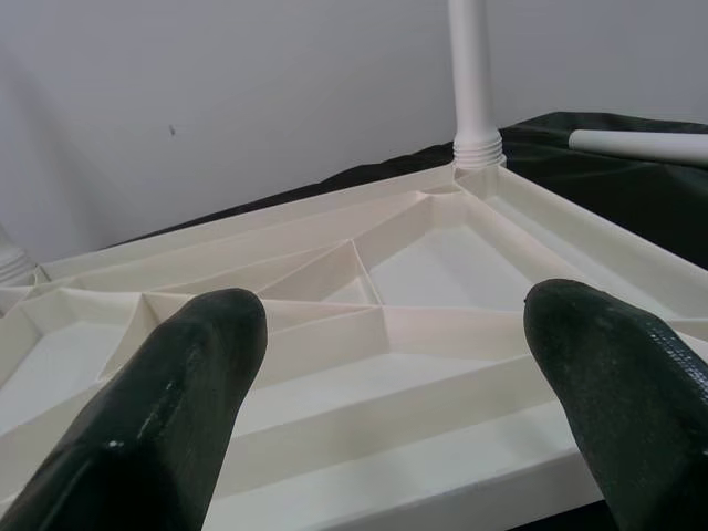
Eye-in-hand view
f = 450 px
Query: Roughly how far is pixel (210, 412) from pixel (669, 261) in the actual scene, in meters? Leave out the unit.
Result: 0.216
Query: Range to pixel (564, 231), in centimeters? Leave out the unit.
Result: 29.1
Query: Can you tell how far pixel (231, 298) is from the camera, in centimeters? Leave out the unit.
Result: 9.2
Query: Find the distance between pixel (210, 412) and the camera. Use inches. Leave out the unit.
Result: 2.9
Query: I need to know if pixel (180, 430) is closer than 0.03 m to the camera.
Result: nope
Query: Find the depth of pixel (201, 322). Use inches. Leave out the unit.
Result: 3.0
